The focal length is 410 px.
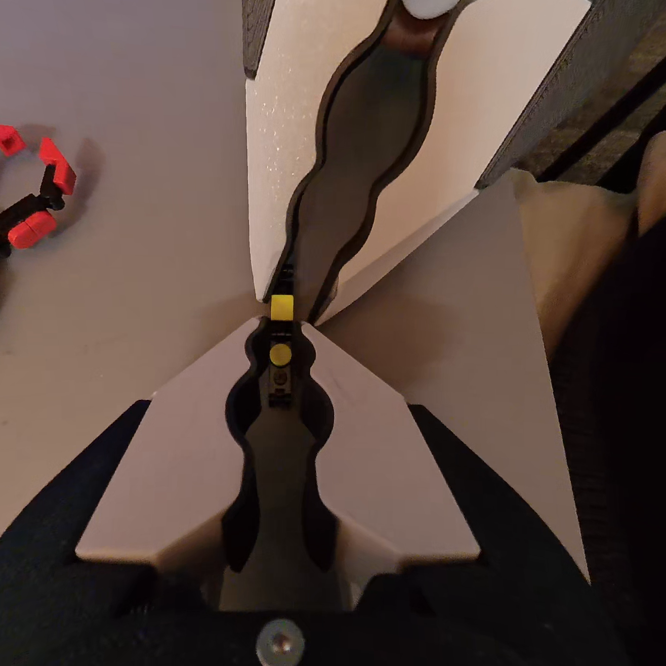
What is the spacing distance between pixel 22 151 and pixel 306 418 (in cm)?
15.2

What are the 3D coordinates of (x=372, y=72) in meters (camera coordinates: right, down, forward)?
(0.015, -0.116, 0.199)

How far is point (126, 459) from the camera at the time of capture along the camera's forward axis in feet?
0.245

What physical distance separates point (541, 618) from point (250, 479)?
0.049m

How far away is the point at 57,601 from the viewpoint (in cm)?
5.1

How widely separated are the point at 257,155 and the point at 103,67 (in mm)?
111

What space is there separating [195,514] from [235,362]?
0.158ft

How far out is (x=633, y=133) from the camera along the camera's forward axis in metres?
1.254

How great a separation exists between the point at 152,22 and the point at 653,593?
300mm

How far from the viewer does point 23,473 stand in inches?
4.66

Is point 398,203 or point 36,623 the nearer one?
point 36,623

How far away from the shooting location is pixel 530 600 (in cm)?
5.9

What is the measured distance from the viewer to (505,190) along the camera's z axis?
196 millimetres

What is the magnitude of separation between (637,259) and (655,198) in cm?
5.9

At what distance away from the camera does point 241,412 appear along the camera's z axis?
0.316 feet

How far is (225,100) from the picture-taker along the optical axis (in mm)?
178

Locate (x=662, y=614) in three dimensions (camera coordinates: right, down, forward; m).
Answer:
(0.112, 0.099, 0.148)

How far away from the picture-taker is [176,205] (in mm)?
159

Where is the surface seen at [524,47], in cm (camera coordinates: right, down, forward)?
(4.2, -6.4, 10.4)
